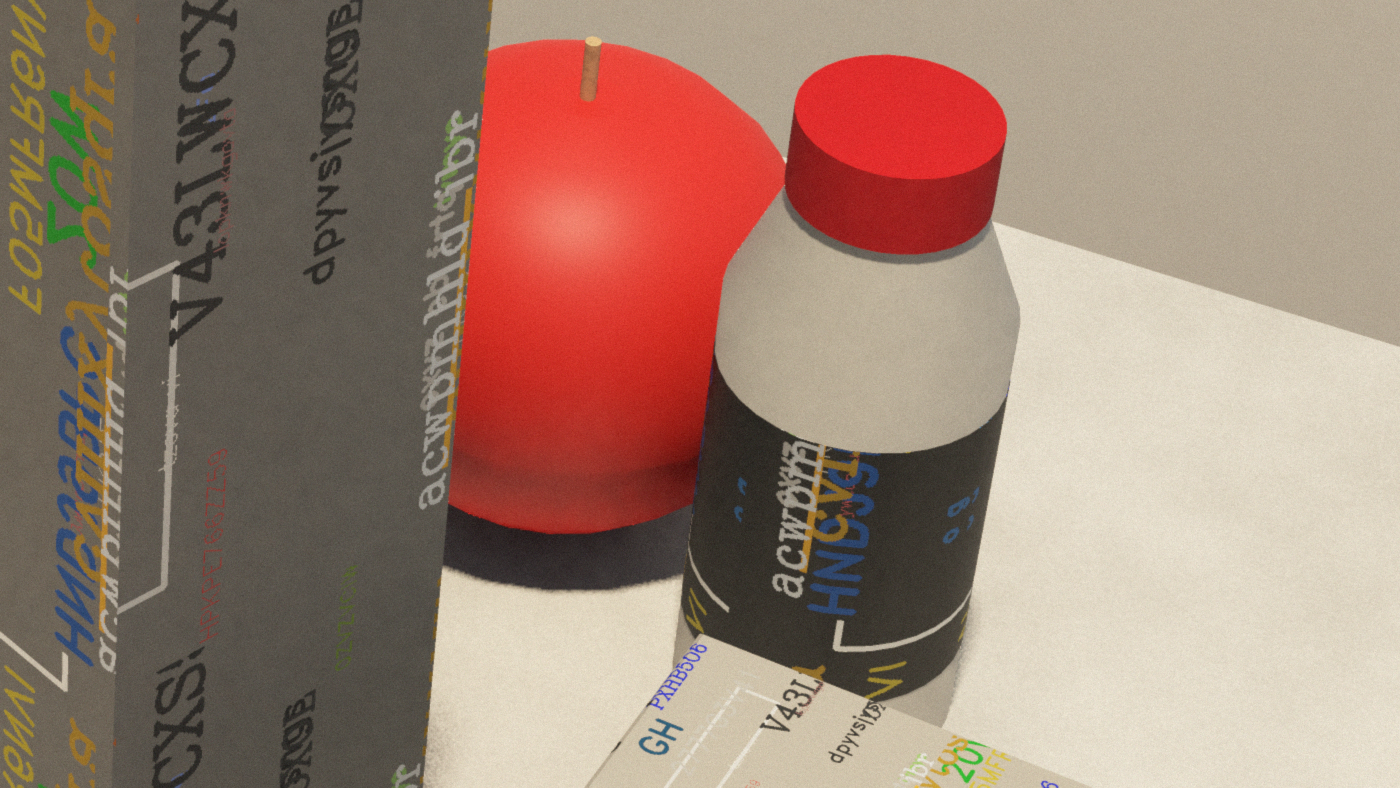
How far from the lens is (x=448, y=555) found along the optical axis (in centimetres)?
72.6

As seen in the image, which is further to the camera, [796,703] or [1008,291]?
[1008,291]

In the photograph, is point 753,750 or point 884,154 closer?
point 753,750

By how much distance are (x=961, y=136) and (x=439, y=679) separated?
0.412 feet

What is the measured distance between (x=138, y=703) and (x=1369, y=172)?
1.891 ft

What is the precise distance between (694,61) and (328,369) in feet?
1.933

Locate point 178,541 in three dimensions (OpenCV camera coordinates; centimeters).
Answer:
(-6.4, 1.8, 56.6)

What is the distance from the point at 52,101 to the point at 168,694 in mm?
89

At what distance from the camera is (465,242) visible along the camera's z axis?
0.578 m

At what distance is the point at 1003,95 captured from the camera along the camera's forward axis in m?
1.124

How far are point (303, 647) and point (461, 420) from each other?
0.101m

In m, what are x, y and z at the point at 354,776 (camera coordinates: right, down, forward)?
(-0.047, 0.052, 0.623)

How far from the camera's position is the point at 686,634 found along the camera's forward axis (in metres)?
0.697

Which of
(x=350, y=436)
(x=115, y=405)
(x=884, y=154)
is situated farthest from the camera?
(x=884, y=154)

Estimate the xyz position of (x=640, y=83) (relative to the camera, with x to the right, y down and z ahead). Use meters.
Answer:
(-0.009, -0.048, 0.707)

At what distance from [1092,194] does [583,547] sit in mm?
423

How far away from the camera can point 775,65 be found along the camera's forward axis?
1.144 metres

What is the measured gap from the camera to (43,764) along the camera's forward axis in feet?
1.947

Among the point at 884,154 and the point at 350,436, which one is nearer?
the point at 350,436

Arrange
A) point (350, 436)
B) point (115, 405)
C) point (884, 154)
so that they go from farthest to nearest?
point (884, 154), point (350, 436), point (115, 405)

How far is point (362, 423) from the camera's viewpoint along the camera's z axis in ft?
1.908

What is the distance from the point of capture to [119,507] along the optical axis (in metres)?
0.554

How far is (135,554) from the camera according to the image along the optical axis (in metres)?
0.561
